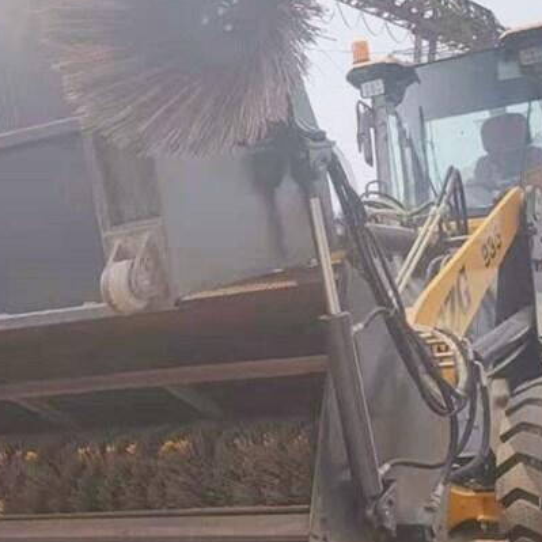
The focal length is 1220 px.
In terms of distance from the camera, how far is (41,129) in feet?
11.2

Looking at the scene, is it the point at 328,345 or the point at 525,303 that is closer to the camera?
the point at 328,345

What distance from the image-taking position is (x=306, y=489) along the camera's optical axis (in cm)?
346

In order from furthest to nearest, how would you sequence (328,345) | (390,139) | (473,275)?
(390,139), (473,275), (328,345)

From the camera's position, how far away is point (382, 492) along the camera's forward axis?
3422 millimetres

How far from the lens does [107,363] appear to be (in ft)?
13.3

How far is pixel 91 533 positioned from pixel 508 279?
2.96 m

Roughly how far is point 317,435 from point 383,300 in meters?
0.63

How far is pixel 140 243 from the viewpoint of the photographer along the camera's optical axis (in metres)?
3.20

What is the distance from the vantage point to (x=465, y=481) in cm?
508

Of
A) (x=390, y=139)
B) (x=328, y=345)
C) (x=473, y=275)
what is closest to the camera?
(x=328, y=345)

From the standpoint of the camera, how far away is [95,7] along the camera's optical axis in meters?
3.24

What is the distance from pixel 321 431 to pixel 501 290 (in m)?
2.69

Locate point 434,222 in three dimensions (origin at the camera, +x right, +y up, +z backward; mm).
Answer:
(736, 222, -5554)

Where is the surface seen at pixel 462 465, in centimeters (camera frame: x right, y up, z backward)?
(75, -76, -486)

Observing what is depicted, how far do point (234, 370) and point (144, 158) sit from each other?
2.52ft

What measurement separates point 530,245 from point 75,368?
271 centimetres

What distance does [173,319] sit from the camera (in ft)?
13.1

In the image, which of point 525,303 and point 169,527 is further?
point 525,303

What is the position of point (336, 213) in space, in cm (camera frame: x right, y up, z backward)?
(20, 18, -380)

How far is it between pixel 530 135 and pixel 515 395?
1.89 metres

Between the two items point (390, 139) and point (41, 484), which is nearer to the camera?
point (41, 484)

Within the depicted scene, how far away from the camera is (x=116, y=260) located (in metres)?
3.19
